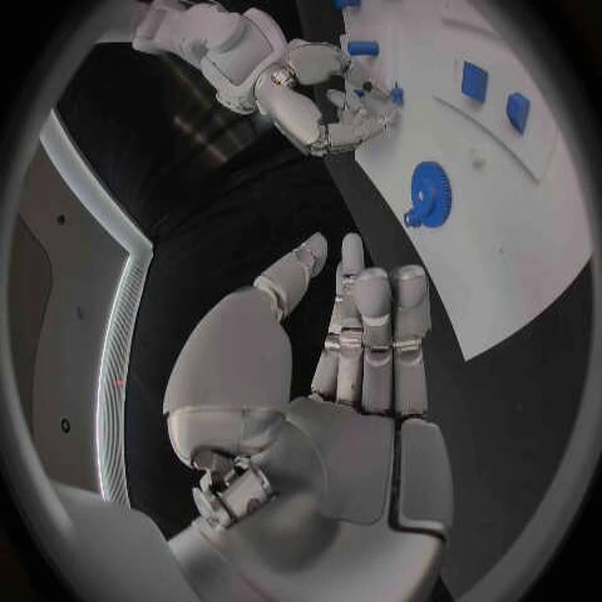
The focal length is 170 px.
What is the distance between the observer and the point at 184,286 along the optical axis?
955mm

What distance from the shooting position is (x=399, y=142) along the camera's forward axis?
16.4 centimetres

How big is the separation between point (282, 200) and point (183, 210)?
1.076m

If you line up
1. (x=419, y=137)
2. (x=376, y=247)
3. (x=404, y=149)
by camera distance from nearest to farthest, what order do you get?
1. (x=419, y=137)
2. (x=404, y=149)
3. (x=376, y=247)

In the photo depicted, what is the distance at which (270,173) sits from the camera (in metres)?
1.082

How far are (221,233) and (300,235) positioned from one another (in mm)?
575

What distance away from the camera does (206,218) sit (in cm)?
114.1

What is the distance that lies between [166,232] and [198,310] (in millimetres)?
1032

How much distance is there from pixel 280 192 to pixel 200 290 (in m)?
0.692

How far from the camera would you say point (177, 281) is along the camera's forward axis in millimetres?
1002

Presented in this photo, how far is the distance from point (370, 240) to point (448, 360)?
0.299 m

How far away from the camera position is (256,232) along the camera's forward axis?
2.978ft

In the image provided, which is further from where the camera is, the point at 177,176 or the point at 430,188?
the point at 177,176

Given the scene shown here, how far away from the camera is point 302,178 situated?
96.0 centimetres

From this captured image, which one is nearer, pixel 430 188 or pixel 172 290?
pixel 430 188

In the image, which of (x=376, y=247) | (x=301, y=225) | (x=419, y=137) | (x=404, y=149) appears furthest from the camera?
(x=301, y=225)

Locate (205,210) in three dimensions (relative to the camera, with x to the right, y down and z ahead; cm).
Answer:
(-83.1, -60.2, 119.4)

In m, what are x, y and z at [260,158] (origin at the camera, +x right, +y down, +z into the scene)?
(-0.332, -0.861, 1.086)

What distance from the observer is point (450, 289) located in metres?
0.153

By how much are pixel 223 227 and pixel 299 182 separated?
554 millimetres

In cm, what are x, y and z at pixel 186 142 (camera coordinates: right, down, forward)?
(-84.9, -90.9, 82.8)

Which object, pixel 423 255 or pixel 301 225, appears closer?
pixel 423 255

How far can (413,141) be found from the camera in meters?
0.139
